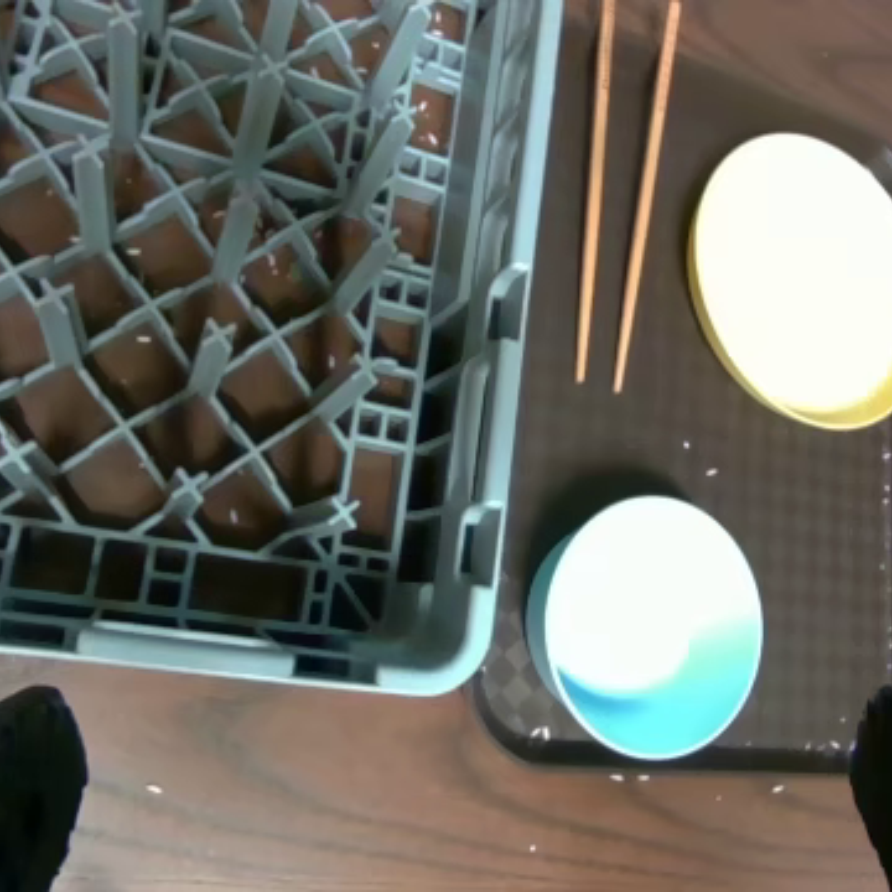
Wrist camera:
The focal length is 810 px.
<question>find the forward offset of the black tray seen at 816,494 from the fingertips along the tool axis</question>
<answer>Approximately 34.9 cm.</answer>
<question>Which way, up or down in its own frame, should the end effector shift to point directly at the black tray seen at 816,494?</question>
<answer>For pointing at the black tray seen at 816,494, the required vertical shift in the tool frame is down.</answer>
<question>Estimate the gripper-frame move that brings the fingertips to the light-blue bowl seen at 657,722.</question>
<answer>You'd move 9.8 cm to the right, 22.0 cm down and 22.1 cm forward.</answer>
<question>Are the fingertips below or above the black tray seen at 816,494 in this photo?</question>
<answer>The fingertips appear below the black tray seen at 816,494 in the photo.</answer>
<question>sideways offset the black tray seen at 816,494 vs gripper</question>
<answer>Approximately 21.5 cm to the right.</answer>
